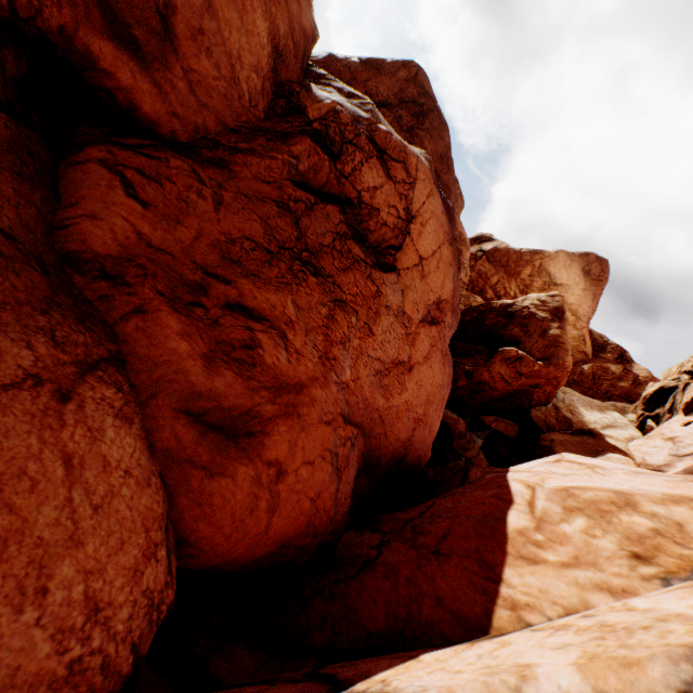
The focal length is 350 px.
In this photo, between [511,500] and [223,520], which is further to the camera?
[511,500]

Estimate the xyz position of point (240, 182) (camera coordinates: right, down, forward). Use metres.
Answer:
(-2.97, -4.62, 9.76)

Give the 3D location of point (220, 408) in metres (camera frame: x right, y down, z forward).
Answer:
(-2.17, 1.07, 5.96)

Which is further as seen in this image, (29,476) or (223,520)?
(223,520)

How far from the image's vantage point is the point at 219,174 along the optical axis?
947 centimetres

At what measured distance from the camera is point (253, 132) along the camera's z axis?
10.9 meters

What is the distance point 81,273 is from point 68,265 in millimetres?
278

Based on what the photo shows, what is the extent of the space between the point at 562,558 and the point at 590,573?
18.7 inches

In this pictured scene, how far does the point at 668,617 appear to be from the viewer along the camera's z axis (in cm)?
374

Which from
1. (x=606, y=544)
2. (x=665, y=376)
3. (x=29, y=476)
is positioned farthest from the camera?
(x=665, y=376)

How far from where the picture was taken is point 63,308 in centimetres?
526

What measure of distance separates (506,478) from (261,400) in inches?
270

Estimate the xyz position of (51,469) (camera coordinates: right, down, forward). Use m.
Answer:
(-3.46, 1.44, 4.06)

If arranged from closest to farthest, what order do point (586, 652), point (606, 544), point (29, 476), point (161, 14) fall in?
point (586, 652) < point (29, 476) < point (606, 544) < point (161, 14)

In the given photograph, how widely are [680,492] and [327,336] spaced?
846 cm

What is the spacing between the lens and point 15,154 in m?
6.41

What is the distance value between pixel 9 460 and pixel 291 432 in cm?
386

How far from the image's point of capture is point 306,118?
1213cm

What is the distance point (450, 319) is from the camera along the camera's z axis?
16.1m

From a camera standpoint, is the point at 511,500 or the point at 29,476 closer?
the point at 29,476

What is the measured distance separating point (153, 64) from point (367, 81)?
3003 cm

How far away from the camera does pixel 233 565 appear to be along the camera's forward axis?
641 centimetres

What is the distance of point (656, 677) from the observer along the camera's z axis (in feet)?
9.21
